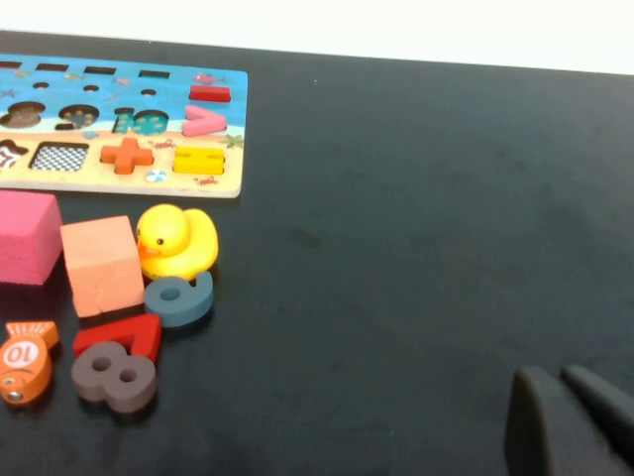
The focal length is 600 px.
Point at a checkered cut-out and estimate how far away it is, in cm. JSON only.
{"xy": [53, 158], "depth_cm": 35.3}
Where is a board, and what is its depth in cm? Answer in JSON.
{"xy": [69, 109], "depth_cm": 39.1}
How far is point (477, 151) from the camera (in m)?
0.42
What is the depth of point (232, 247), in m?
0.32
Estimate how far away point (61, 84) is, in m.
0.42
